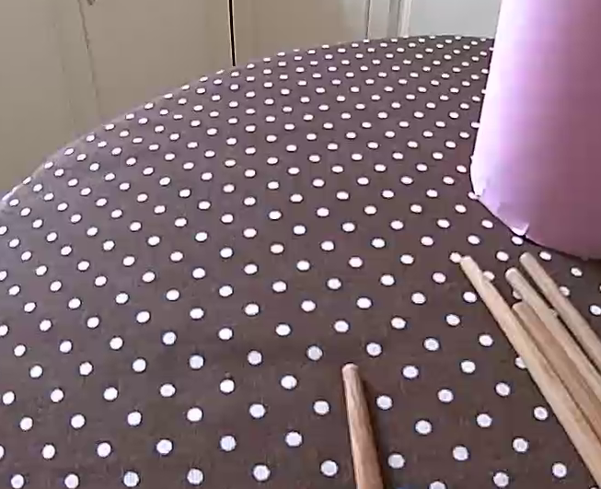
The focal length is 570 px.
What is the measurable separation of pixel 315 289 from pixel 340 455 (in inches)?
2.19

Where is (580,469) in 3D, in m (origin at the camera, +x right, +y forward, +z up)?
(0.071, 0.122, -0.055)

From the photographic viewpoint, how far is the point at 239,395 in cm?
14.4

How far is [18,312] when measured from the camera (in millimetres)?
169

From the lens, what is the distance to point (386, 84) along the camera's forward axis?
277mm

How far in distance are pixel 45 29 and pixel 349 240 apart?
1.071 metres

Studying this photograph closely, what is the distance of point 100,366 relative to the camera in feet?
0.499

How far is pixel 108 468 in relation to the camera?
12.9cm

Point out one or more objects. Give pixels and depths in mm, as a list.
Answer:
- dotted tablecloth (183, 346): 157 mm
- lone chopstick (363, 428): 133 mm

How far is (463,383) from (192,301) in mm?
83

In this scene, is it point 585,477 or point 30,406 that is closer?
point 585,477

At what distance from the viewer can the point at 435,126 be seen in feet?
0.802

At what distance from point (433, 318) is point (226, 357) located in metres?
0.061

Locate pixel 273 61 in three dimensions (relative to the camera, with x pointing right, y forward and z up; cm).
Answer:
(-1.6, 30.0, 10.1)

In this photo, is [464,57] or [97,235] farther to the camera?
[464,57]

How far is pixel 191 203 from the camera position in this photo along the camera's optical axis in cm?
20.5

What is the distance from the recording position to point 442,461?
0.127 metres

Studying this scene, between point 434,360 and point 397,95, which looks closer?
point 434,360
